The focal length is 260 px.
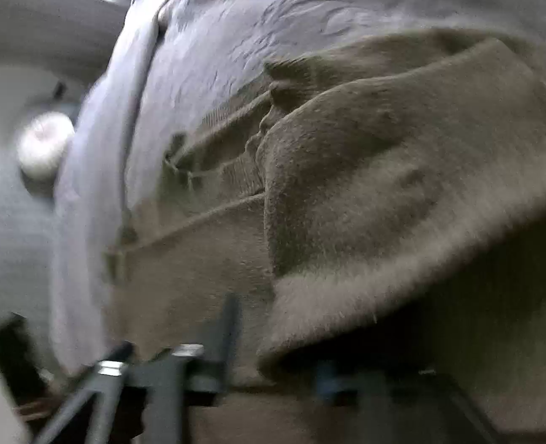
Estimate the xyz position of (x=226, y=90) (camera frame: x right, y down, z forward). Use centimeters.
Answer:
(-3.5, -10.0, 17.8)

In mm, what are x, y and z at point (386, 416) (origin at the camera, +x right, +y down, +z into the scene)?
(30, 50, 48)

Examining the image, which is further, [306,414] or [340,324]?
[306,414]

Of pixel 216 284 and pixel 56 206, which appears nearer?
pixel 216 284

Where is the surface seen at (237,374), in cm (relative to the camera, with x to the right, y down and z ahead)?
(-2.1, 8.9, 13.3)

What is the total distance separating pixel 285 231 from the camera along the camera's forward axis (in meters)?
0.094

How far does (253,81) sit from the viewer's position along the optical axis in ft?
0.518

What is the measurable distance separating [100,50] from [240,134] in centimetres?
210.8

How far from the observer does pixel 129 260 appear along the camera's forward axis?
253 millimetres

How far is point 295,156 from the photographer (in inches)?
3.55

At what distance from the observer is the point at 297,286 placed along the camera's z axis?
8.5 centimetres

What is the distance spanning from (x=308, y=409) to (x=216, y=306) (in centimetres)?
8.3

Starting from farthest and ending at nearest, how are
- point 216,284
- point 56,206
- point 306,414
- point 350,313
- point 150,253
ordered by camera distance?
point 56,206 > point 150,253 > point 216,284 > point 306,414 > point 350,313

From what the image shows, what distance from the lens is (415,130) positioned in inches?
2.94

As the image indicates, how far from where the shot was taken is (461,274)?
7.7 cm

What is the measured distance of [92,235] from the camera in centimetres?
35.3

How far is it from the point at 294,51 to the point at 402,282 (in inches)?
5.70

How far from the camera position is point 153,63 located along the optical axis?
0.359 meters

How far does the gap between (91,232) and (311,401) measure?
1.371 ft

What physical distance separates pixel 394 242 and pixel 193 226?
0.144 meters

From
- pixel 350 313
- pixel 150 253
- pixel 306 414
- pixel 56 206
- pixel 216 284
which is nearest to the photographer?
pixel 350 313

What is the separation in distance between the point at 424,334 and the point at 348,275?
0.145 feet

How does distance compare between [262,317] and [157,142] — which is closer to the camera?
[262,317]
